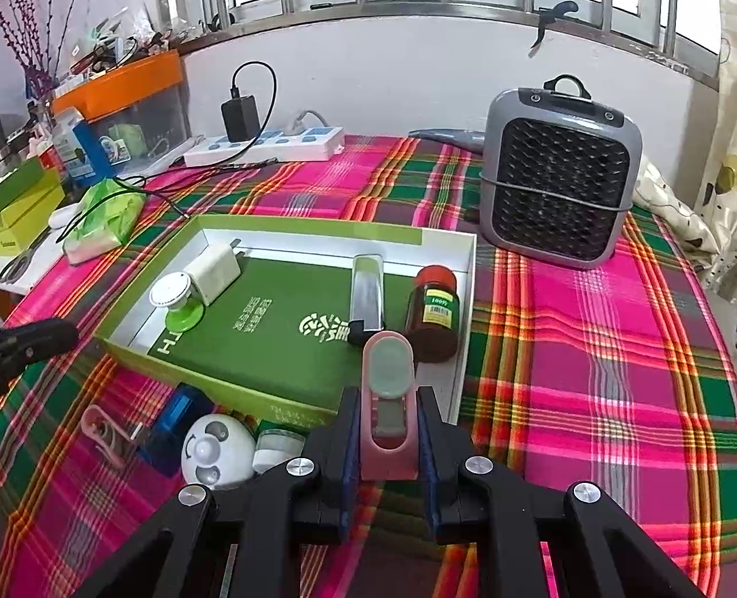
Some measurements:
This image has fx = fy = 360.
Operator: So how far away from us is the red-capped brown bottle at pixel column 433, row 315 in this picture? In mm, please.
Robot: About 187 mm.
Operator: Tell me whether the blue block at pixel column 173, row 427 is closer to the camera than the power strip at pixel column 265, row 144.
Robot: Yes.
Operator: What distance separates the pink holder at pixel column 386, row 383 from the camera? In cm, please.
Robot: About 11.0 cm.
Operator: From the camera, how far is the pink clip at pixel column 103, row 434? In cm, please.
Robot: About 16.0 cm.
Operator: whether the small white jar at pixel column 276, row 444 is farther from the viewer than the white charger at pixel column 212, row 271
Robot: No.
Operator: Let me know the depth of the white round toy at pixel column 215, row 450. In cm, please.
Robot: About 15.0 cm.
